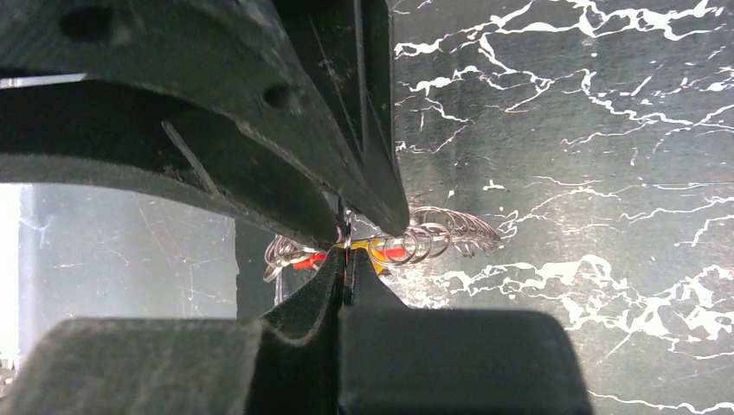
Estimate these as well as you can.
the point at 285,194 z-depth: 12.3 cm
nearest to cam (the point at 623,234|the point at 60,94): the point at 60,94
the point at 499,37 camera depth: 30.9 cm
spatial distance the point at 486,206 to the point at 649,216: 11.5 cm
the point at 486,206 depth estimate: 31.2 cm
